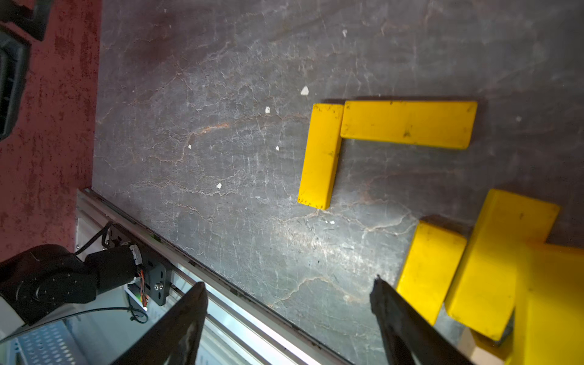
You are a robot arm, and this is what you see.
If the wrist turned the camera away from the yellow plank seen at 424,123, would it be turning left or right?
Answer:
left
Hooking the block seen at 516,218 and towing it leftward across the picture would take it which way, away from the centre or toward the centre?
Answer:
toward the centre
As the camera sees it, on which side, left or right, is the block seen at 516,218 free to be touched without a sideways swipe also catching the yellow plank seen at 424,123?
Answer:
right
